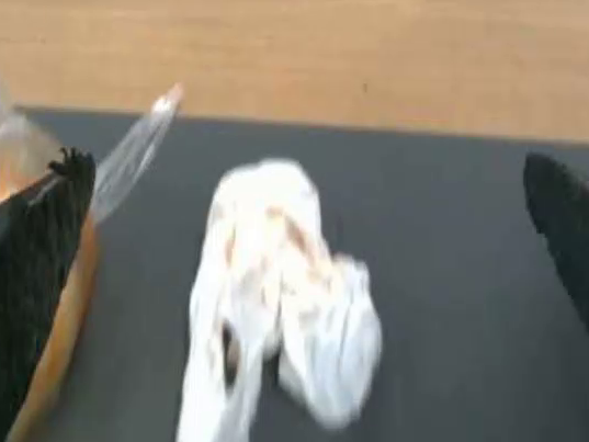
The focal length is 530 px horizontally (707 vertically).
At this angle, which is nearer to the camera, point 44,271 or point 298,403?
point 44,271

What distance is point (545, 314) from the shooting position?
0.212 m

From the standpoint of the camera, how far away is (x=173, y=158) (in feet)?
0.860

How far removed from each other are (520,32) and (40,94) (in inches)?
11.43

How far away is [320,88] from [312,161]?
0.172ft

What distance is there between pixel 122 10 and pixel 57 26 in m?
0.043

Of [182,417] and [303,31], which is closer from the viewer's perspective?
[182,417]

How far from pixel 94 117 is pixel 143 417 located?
0.468 feet

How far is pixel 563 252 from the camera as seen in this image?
0.112 m

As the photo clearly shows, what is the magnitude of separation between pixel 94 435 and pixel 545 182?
0.151 meters

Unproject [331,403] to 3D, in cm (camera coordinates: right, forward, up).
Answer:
(1.2, 18.7, -4.6)

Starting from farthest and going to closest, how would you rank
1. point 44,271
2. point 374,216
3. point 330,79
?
point 330,79
point 374,216
point 44,271

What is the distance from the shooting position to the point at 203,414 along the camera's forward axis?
0.562 ft

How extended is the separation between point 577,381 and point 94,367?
175 mm

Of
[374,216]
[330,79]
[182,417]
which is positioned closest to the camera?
[182,417]

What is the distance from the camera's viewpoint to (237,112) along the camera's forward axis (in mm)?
288

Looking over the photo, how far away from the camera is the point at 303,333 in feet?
0.620

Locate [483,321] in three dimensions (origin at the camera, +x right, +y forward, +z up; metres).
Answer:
(0.072, 0.210, -0.029)

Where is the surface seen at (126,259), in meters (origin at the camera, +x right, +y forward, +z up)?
(-0.072, 0.226, -0.012)

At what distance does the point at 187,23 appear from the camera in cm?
34.1

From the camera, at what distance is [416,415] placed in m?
0.189

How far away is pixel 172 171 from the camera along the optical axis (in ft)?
0.843
